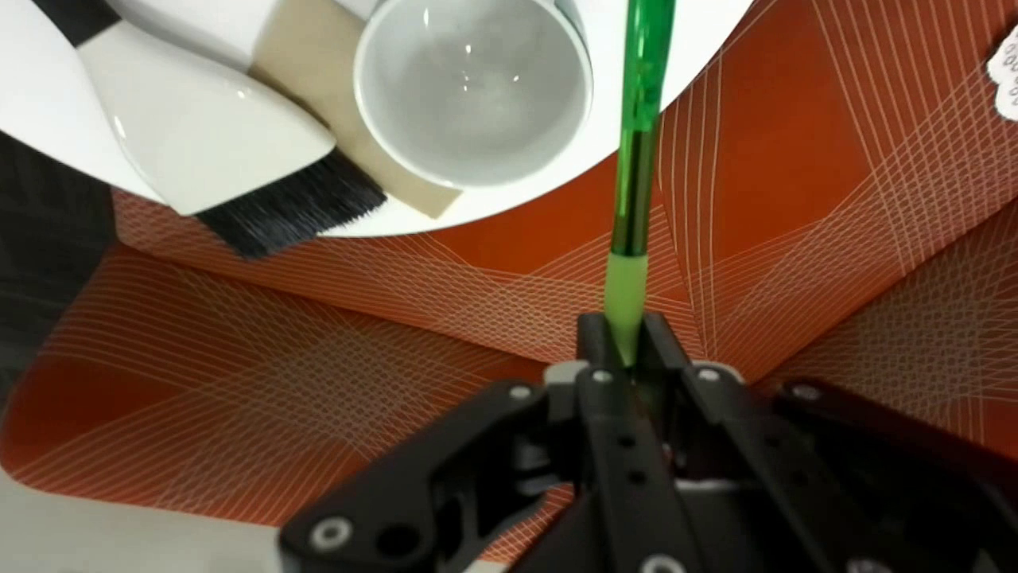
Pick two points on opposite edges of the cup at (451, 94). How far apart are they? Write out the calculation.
Actual span ≈ 12.3 cm
Edge pixels: (355, 94), (592, 94)
Span in pixels = 592 − 355 = 237 px
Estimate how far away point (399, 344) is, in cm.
101.3
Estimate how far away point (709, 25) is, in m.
0.343
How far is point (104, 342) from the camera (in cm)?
82.0
